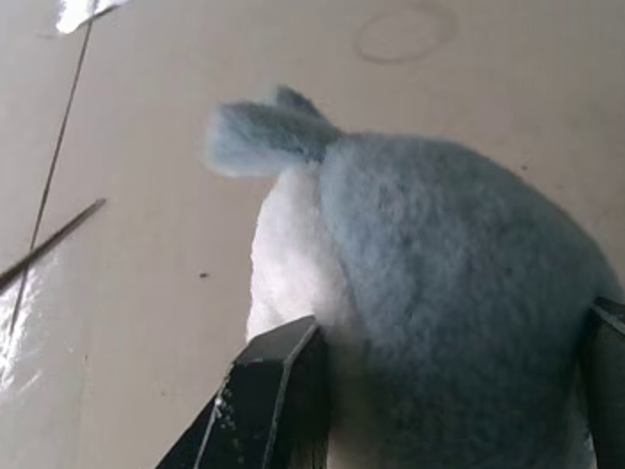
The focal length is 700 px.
Could you figure out which of the surface at (x=453, y=420) and the surface at (x=308, y=2) is farther away?
surface at (x=308, y=2)

What distance is the surface at (x=13, y=318) from the camera at, in millimeters? Roughly is fine. Just the number.
243

How far is it from the surface at (x=308, y=2) over to the surface at (x=434, y=203), in millimeters? Roughly is fine. Just the number.
272

depth from camera for the surface at (x=308, y=361)
Measure in millimeters. Roughly is fine. Just the number.
86

What's the distance to the surface at (x=43, y=310) from the camera position, in millimeters? Roughly is fine. Just the number.
241

How far is it from the surface at (x=453, y=420) over to the surface at (x=13, y=318), in millimeters? Roughly is fine. Just the number.
195

What's the 3D distance the surface at (x=43, y=310) to the surface at (x=308, y=361), in millimeters? Roughly is fine. Just the number.
179

